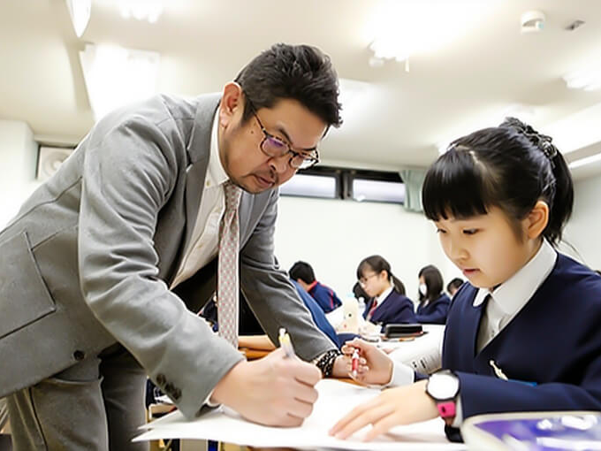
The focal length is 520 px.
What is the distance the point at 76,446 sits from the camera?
0.88 metres

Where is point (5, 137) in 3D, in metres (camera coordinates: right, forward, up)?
(-3.15, 5.59, 0.94)

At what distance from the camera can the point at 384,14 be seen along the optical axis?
11.1 ft

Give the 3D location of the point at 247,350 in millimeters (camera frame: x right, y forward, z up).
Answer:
(-195, 1932, -463)

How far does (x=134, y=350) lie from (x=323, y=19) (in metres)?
3.23

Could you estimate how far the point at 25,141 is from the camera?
5.72m

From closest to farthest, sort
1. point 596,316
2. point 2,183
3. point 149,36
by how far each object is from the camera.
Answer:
1. point 596,316
2. point 149,36
3. point 2,183

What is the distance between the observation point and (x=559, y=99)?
16.0 ft

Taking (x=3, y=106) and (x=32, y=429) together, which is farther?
(x=3, y=106)

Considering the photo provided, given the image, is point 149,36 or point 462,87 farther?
point 462,87

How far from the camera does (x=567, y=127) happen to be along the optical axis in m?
5.42

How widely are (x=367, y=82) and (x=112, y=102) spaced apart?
2238 mm

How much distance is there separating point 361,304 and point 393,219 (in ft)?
8.86

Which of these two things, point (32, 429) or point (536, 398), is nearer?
point (536, 398)

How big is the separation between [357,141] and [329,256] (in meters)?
1.72

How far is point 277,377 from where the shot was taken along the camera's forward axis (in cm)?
61

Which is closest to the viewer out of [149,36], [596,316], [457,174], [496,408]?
[496,408]

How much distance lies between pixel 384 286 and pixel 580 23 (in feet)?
8.11

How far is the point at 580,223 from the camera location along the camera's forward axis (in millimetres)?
7148

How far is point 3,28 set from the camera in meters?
3.69

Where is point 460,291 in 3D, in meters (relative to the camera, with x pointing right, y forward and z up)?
(0.35, 1.13, -0.14)

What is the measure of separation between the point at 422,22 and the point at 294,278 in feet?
7.54

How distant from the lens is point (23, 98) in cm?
501
